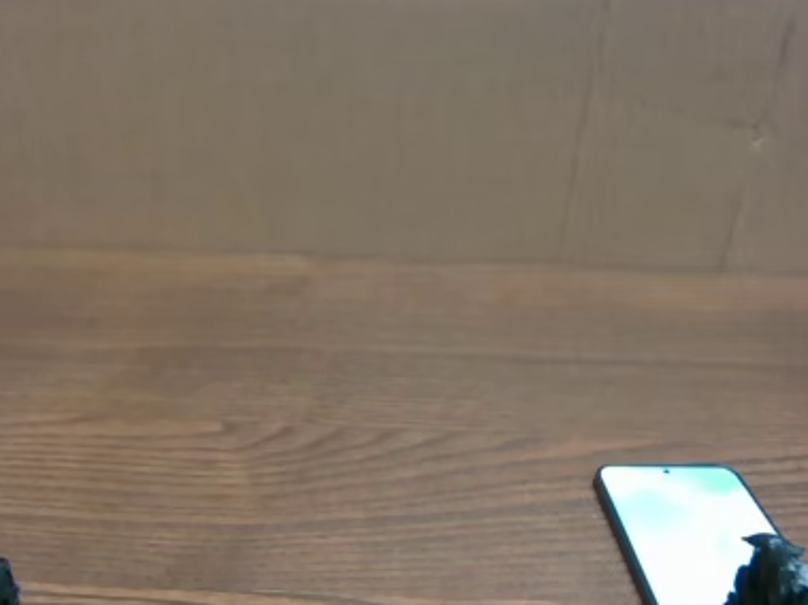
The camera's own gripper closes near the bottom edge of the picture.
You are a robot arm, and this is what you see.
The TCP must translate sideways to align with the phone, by 16cm right.
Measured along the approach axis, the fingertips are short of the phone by 20cm.
